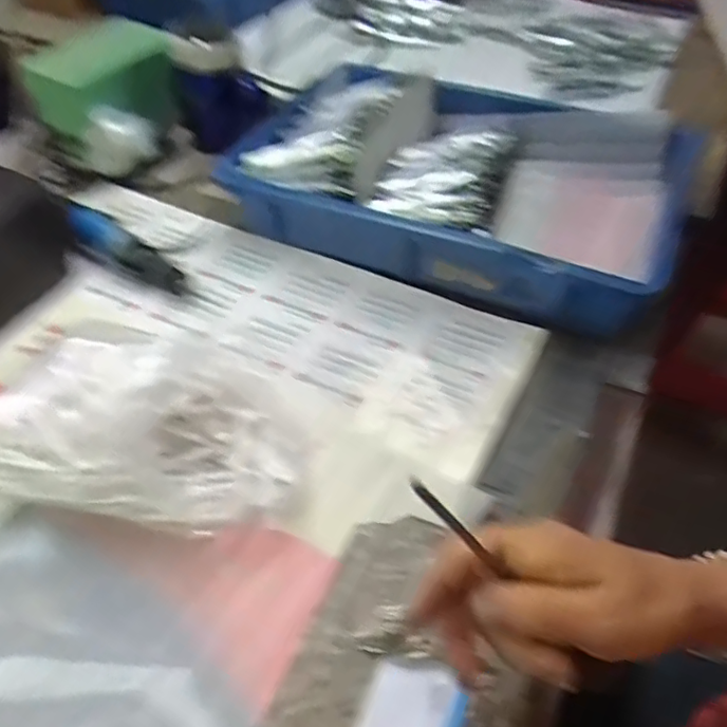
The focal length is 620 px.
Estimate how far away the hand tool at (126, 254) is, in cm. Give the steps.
Edges: (68, 223), (185, 276)
True size parallel to the image plane: about 12.9 cm
Apparent size = sqrt((185 - 68)^2 + (276 - 223)^2) = 128 px
Distance = focal length * true size / apparent size = 620 * 12.9 / 128 = 62.5 cm
